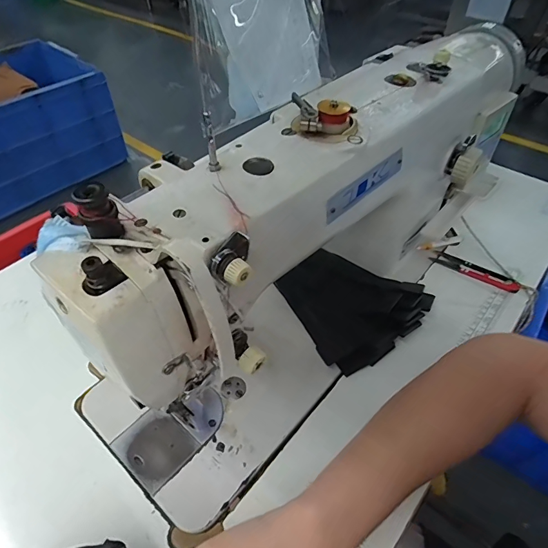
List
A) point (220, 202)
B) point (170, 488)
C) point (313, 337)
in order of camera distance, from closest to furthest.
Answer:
point (220, 202), point (170, 488), point (313, 337)

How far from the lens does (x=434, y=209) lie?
54.7 centimetres

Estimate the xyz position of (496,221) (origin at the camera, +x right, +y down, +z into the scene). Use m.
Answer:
(0.349, -0.083, 0.628)

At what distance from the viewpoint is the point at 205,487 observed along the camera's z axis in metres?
0.336

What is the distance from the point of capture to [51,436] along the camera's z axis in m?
0.367

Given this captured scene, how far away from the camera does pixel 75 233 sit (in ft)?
0.728

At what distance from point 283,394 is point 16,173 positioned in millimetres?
1967

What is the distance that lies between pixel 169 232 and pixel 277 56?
1.838ft

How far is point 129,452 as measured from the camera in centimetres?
35.4

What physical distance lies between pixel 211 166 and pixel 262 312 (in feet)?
0.760

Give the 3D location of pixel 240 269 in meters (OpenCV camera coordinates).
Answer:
(-0.018, -0.003, 0.214)

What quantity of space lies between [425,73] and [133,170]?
2.182 metres

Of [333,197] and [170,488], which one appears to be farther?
[170,488]

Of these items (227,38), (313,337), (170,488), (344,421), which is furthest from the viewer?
(227,38)

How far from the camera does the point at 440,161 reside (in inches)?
17.95

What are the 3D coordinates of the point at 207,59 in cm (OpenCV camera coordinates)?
(-9.6, -31.1, 57.9)

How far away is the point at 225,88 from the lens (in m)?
0.619

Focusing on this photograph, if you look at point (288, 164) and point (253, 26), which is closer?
point (288, 164)

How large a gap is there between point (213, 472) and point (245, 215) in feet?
0.765

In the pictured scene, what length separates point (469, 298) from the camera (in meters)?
0.475

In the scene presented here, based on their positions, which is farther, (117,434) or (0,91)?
(0,91)

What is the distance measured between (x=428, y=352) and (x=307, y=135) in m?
0.267

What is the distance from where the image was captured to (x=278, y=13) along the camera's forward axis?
64.0 centimetres
